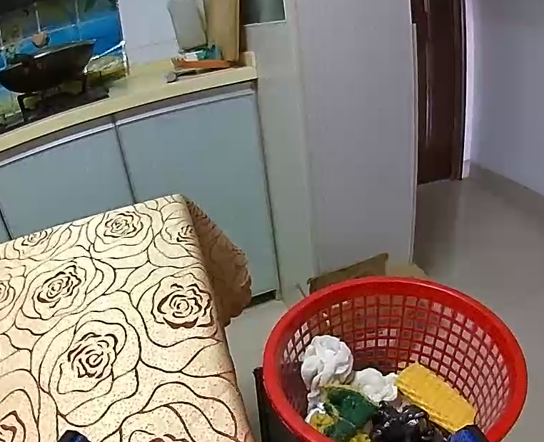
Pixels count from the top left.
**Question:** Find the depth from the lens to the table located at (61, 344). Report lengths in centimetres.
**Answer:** 35.5 cm

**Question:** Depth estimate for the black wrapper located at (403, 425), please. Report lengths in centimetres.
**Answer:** 29.1 cm

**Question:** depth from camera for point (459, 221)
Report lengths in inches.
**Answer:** 73.4 in

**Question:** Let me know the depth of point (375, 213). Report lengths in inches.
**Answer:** 44.6 in

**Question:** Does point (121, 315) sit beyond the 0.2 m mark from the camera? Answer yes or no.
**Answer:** Yes

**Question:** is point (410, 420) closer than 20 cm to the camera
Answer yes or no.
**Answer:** No

